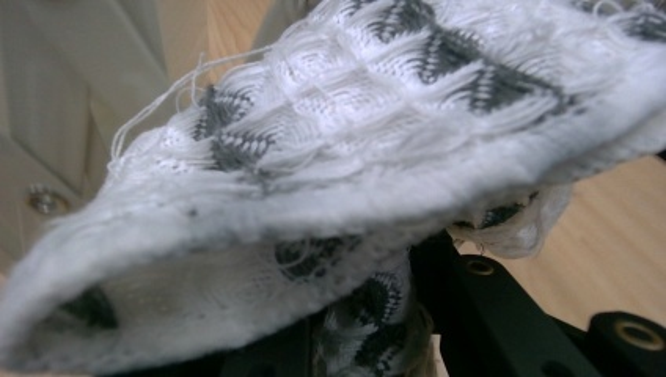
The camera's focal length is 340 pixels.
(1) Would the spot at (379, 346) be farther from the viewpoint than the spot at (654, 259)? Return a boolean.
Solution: false
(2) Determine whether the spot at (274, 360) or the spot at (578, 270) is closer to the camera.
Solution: spot at (274, 360)
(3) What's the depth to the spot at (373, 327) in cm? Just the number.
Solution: 7.1
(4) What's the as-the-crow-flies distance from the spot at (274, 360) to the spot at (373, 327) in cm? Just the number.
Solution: 2.6
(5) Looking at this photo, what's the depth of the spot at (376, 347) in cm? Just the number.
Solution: 7.1
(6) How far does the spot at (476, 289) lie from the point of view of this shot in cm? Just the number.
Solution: 7.0
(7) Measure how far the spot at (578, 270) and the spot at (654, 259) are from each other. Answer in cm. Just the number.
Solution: 6.6
